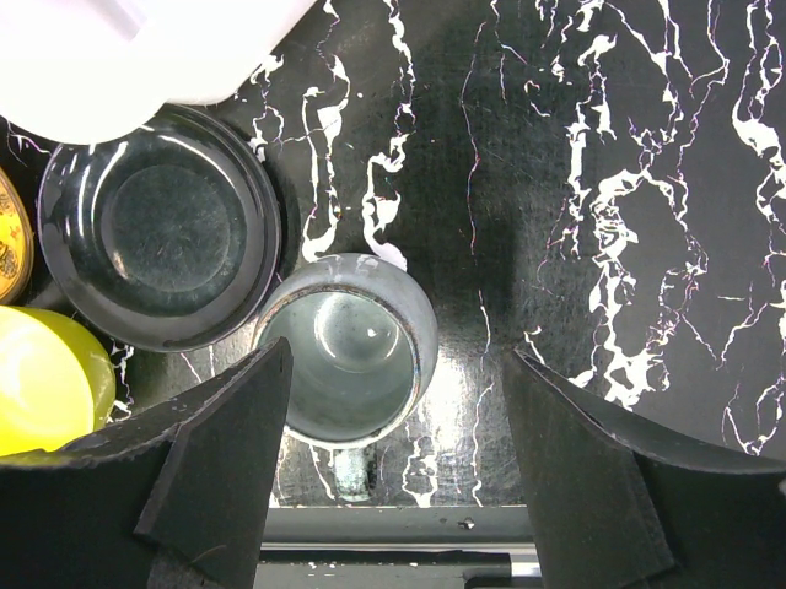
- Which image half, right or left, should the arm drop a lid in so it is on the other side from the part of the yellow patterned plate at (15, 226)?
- right
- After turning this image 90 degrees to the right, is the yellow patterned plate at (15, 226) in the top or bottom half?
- top
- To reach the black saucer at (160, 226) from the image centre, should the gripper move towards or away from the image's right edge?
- away from
